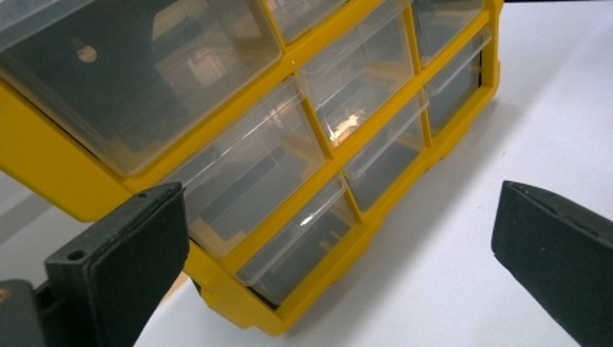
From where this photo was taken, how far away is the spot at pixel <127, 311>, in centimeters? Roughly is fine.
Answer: 6
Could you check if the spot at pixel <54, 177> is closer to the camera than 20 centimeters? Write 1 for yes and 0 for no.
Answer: 1
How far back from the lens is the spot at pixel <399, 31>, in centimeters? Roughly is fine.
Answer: 25
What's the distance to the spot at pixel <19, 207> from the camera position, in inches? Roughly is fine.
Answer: 42
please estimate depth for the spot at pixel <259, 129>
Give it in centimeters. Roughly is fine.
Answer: 19
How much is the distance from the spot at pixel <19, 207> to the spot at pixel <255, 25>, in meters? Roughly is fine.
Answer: 1.33
